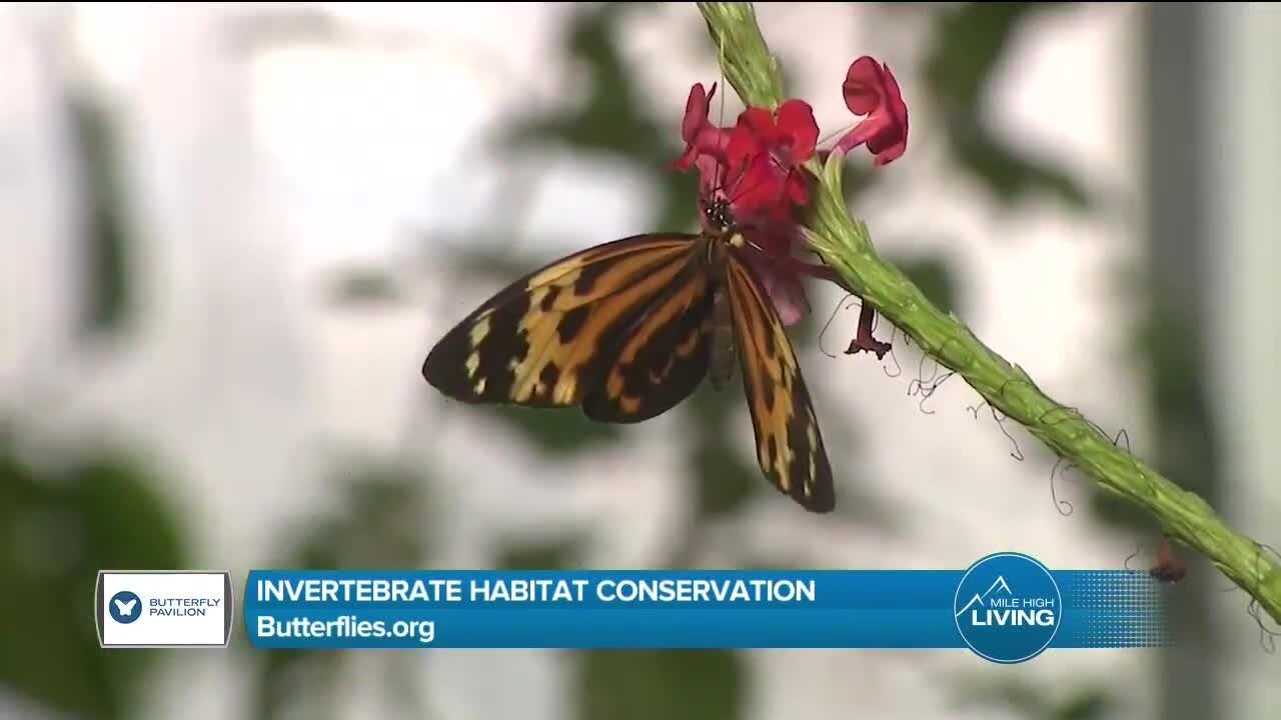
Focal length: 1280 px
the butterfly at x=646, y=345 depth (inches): 7.9
